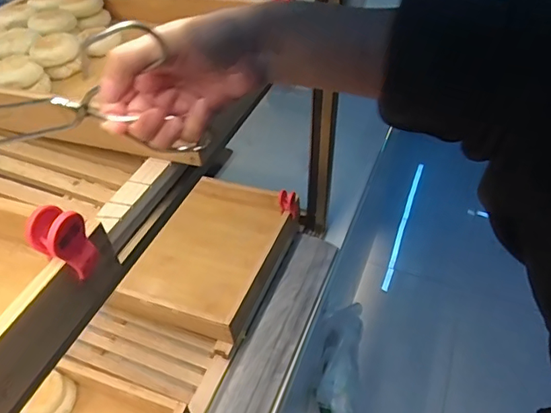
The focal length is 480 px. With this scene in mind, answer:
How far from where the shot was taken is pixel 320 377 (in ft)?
3.54

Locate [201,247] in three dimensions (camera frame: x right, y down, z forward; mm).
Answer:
(-134, 74, 881)

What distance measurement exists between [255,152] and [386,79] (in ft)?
2.47

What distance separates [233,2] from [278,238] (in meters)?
0.43

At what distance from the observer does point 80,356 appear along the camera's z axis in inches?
30.33

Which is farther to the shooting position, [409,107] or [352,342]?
[352,342]

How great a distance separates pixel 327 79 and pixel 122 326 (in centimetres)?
62.5

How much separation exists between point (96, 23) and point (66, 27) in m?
0.04

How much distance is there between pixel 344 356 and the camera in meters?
1.09

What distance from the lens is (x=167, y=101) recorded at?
0.34 metres

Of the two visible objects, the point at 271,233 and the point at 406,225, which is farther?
the point at 406,225

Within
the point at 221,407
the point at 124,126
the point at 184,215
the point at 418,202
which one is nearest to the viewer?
the point at 124,126

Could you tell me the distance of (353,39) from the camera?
334 mm

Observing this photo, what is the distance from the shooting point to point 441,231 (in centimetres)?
147.4

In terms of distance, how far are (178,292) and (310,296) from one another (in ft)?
0.74

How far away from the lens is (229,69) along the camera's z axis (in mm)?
317

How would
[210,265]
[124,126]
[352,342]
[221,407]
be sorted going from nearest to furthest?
[124,126] < [221,407] < [210,265] < [352,342]

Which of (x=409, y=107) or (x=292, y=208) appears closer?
(x=409, y=107)

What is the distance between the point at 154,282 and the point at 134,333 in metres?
0.09

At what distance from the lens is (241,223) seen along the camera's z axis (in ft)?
2.99

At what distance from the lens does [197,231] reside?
91.3 centimetres

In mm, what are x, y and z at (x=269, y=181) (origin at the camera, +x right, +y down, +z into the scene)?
(-14, -57, 1120)

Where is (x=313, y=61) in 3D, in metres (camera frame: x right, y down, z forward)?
(0.026, -0.099, 0.329)
